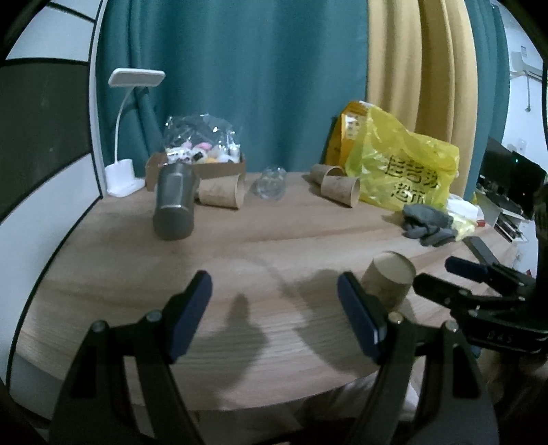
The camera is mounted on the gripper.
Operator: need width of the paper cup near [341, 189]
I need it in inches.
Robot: about 2.3 inches
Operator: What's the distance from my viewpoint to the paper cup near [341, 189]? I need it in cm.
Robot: about 45.9 centimeters
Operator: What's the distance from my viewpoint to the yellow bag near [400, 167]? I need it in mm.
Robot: about 470 millimeters
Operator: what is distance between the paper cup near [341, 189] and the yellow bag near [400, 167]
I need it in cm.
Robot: about 19.3 centimeters
